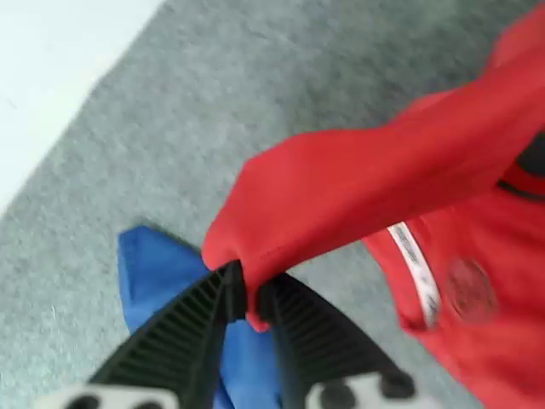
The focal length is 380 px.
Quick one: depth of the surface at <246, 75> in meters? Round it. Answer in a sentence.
Seen from the camera, the surface at <246, 75> lies at a depth of 0.27 metres.
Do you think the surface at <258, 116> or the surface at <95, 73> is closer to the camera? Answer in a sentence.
In the comparison between the surface at <258, 116> and the surface at <95, 73>, the closer to the camera is the surface at <258, 116>.
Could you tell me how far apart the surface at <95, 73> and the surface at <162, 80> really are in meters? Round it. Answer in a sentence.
As the crow flies, the surface at <95, 73> to the surface at <162, 80> is 0.07 metres.
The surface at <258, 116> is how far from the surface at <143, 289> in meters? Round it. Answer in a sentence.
The surface at <258, 116> lies at a distance from the surface at <143, 289> of about 0.14 metres.
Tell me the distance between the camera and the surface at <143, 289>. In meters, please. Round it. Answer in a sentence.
In camera coordinates, the surface at <143, 289> has a depth of 0.27 metres.
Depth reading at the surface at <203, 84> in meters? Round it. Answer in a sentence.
The surface at <203, 84> sits 0.29 metres from the camera.
